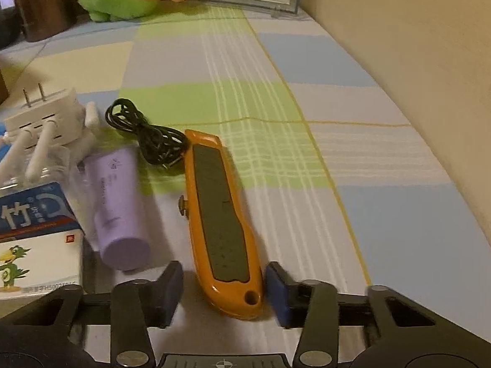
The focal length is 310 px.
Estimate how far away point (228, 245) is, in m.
0.163
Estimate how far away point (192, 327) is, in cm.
15.2
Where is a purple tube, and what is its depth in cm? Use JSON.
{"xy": [118, 210], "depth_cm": 16.7}
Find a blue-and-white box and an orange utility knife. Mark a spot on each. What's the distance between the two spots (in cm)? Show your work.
Blue-and-white box: at (20, 214), depth ≈ 15.2 cm
Orange utility knife: at (220, 227), depth ≈ 17.2 cm
Difference in the image plane ≈ 11.6 cm
Depth difference = 17.2 - 15.2 = 2.0 cm
Straight-line distance = √(difference in the image plane² + depth difference²) = √(11.6² + 2.0²) = 11.8 cm
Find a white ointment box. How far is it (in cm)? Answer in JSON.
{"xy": [3, 277], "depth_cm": 13.8}
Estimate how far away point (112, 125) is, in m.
0.245
